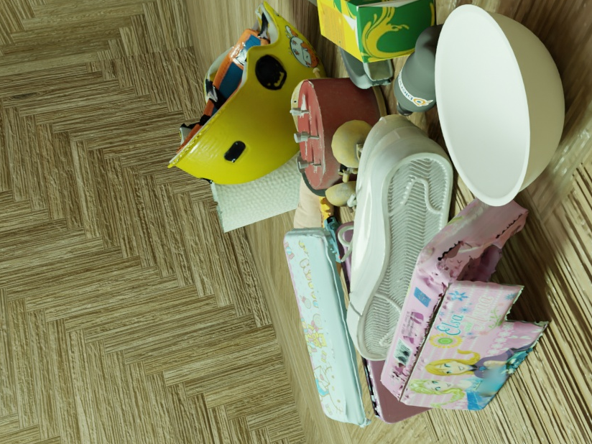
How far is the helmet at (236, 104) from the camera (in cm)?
81.8
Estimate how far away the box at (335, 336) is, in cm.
67.7
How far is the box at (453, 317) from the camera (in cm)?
48.5
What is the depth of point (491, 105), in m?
0.349
